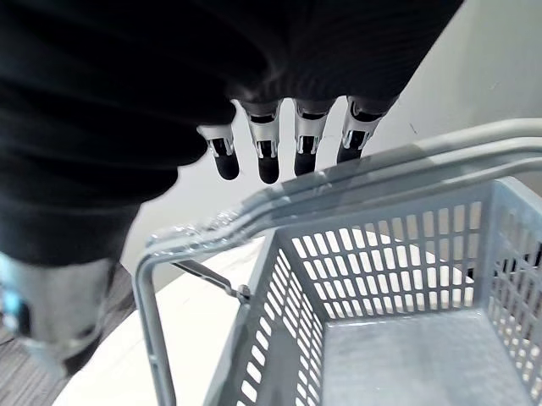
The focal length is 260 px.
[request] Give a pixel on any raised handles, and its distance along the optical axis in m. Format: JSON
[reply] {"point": [339, 182], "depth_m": 0.114}
